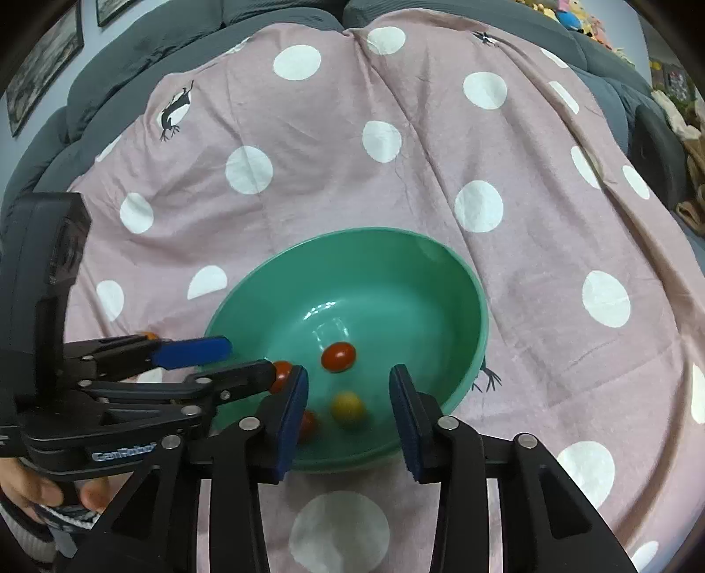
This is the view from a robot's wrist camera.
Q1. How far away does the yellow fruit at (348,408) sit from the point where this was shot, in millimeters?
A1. 189

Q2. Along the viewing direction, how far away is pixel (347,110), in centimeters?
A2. 31.4

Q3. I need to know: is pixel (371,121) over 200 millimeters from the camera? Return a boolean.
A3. True

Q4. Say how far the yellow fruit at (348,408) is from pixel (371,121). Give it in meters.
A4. 0.372

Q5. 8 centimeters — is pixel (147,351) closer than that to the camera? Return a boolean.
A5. False

